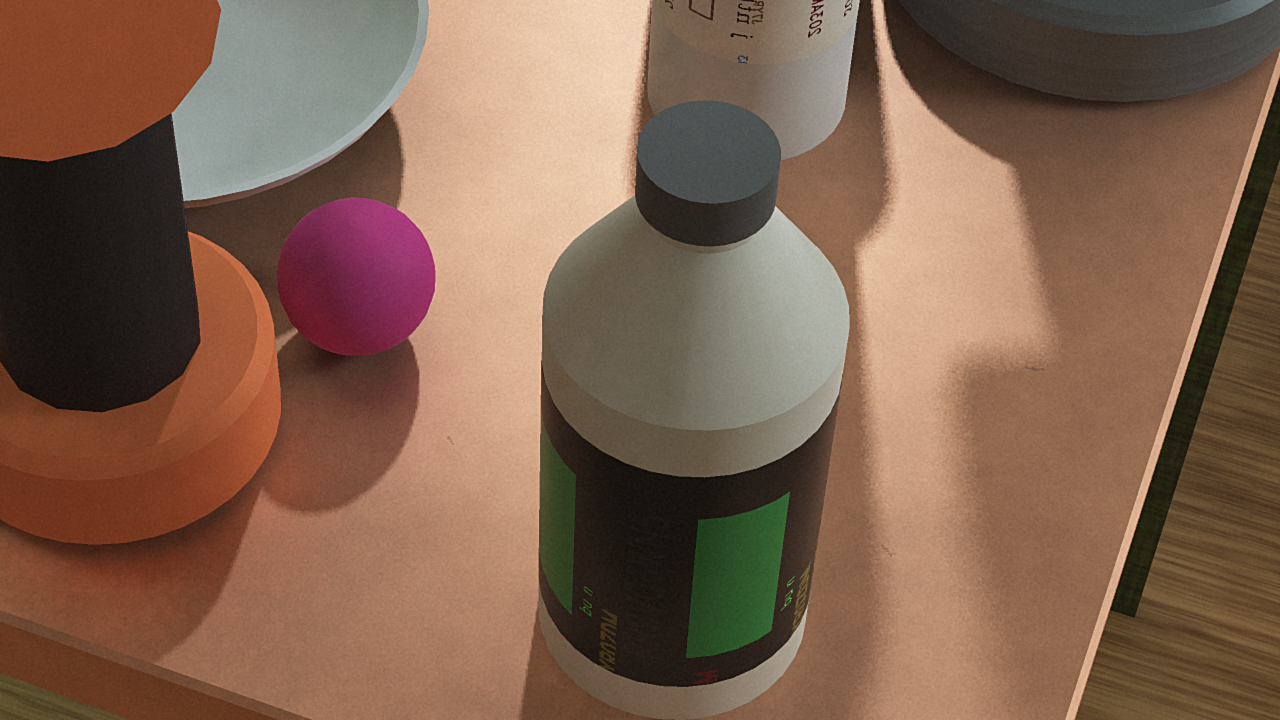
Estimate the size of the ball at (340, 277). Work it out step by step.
True size ~ 4.2 cm
Edges: (276, 277), (434, 277)
Size in pixels = 434 - 276 = 158 px
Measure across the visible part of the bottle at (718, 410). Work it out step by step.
True size ~ 6.6 cm
Edges: (541, 406), (836, 413)
Size in pixels = sqrt((836 - 541)**2 + (413 - 406)**2) = 295 px
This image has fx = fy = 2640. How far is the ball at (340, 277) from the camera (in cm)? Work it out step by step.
Depth = focal length * true size / size in pixels = 2640 * 4.2 / 158 = 70.2 cm
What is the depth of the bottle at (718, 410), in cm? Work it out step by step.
Depth = focal length * true size / size in pixels = 2640 * 6.6 / 295 = 59.1 cm
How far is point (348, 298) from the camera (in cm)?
69.4
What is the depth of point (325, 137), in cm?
76.2
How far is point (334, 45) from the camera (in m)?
0.793
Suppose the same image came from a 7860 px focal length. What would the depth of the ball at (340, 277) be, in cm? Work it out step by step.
Depth = focal length * true size / size in pixels = 7860 * 4.2 / 158 = 208.9 cm
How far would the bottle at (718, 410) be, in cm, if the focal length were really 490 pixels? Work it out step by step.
Depth = focal length * true size / size in pixels = 490 * 6.6 / 295 = 11.0 cm
